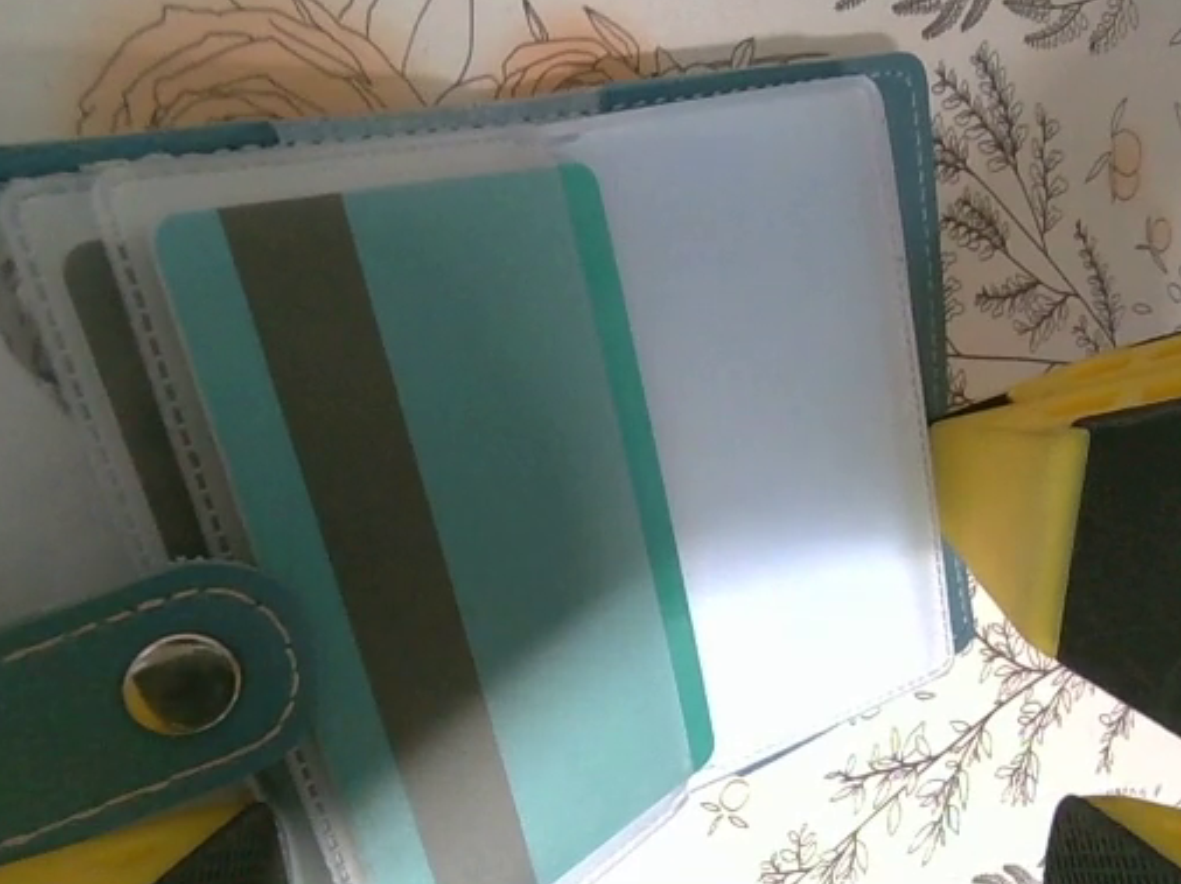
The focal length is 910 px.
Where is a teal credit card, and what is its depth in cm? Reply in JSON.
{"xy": [411, 355], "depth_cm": 9.6}
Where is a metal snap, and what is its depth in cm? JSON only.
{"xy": [183, 684], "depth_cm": 8.2}
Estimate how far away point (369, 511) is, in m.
0.09
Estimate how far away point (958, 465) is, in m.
0.14
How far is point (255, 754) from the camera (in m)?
0.09
